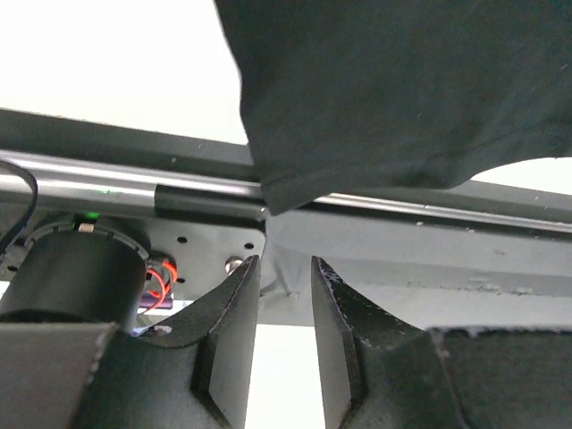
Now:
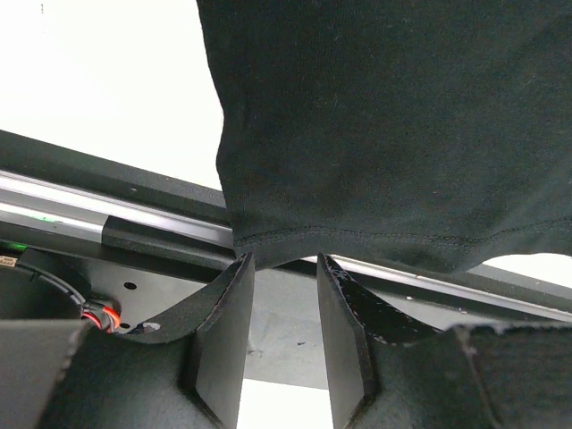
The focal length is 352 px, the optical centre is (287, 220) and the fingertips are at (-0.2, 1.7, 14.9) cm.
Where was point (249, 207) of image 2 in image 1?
[270, 154]
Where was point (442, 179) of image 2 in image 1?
[424, 102]
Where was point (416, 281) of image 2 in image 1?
[425, 210]
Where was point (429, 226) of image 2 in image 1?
[421, 147]
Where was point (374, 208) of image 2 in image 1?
[372, 138]
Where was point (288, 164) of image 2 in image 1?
[295, 109]
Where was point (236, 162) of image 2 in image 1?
[255, 113]
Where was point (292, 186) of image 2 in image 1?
[301, 129]
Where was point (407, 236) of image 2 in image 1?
[404, 160]
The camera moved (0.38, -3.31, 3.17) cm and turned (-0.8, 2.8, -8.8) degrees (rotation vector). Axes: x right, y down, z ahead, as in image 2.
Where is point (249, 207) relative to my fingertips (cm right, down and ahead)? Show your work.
Same point in image 1: (270, 154)
Lens distortion: small
With the camera's turn undone = (270, 154) rotated by (0.8, -2.8, 8.8) degrees = (263, 146)
Disparity in y = 146 - 207 = -61 px
Pixels from centre = 146 - 220 = -74 px
Depth = (focal length · move down - pixels from centre · move ahead) / disparity = (352 · (-3.31) - (-74) · 3.17) / (-61) = (-1165.12 - (-234.58)) / (-61) = -930.54 / (-61) = 15.3 cm
Right of the camera = (x - centre x) · depth / focal length = (249 - 287) · 15.3 / 352 = -1.7 cm
Down from the camera = (y - centre y) · depth / focal length = (207 - 220) · 15.3 / 352 = -0.6 cm
Offset = (right, down, depth) - fingertips = (-1.7, -0.6, 15.3) - (-0.2, 1.7, 14.9) = (-1.5, -2.3, 0.4) cm
Is that point where the fingertips would close? no
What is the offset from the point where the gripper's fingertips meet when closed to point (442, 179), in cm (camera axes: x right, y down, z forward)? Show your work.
Same point in image 1: (424, 102)
Lens distortion: small
With the camera's turn undone = (424, 102) rotated by (0.8, -2.8, 8.8) degrees = (422, 120)
Disparity in y = 120 - 179 = -59 px
Pixels from centre = 120 - 220 = -100 px
Depth = (focal length · move down - pixels from centre · move ahead) / disparity = (352 · (-3.31) - (-100) · 3.17) / (-59) = (-1165.12 - (-317)) / (-59) = -848.12 / (-59) = 14.4 cm
Right of the camera = (x - centre x) · depth / focal length = (442 - 287) · 14.4 / 352 = 6.3 cm
Down from the camera = (y - centre y) · depth / focal length = (179 - 220) · 14.4 / 352 = -1.7 cm
Offset = (right, down, depth) - fingertips = (6.3, -1.7, 14.4) - (-0.2, 1.7, 14.9) = (6.5, -3.4, -0.5) cm
Is that point where the fingertips would close? no
